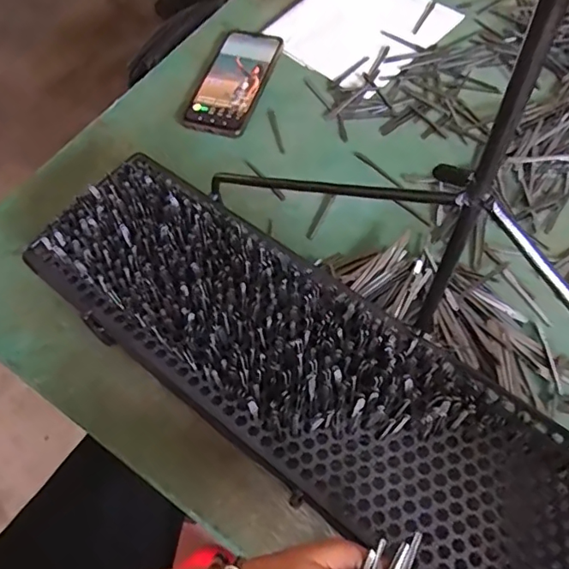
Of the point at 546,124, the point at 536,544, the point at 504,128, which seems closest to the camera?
the point at 504,128

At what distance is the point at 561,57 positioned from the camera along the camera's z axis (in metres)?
0.611

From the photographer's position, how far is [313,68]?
63.4 cm

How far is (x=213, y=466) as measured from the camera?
1.333ft

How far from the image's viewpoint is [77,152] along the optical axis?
57.5 cm

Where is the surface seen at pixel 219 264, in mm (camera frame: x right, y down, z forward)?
(-51, -16, 407)

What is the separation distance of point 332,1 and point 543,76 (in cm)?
28.7

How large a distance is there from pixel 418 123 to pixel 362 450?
1.269 feet

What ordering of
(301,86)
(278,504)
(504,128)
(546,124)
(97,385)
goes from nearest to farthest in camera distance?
(504,128) → (278,504) → (97,385) → (546,124) → (301,86)

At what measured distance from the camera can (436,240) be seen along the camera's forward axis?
1.641ft

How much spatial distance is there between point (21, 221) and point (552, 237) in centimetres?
53.5

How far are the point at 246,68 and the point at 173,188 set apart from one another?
25.4cm

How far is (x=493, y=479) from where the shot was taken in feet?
1.097

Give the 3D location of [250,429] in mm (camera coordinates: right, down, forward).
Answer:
(-24, 102, 361)

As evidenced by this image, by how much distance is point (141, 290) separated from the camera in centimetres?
40.3

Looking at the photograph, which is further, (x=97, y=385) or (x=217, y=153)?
(x=217, y=153)

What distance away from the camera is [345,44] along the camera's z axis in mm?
643

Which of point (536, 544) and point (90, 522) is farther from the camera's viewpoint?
point (90, 522)

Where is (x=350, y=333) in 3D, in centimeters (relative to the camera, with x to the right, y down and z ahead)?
(4.8, 3.6, 37.1)

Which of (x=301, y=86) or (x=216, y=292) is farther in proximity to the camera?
(x=301, y=86)

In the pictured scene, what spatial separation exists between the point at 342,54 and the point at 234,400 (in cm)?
46.5

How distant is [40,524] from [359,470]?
1.042ft

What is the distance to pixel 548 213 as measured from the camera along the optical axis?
51.0 cm
